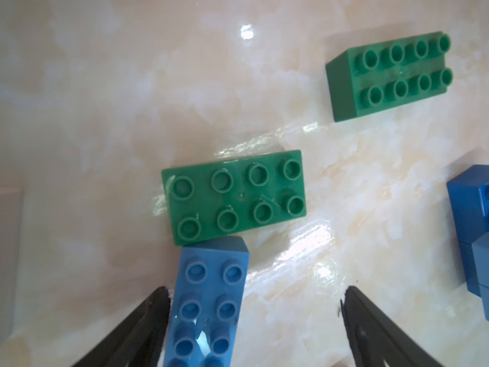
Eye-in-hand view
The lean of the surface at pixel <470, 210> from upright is 1 deg.
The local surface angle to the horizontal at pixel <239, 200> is 1 deg.
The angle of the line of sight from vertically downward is 13 deg.
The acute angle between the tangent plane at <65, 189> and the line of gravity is 90 deg.
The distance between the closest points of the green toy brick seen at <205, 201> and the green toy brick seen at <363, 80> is 36 mm.
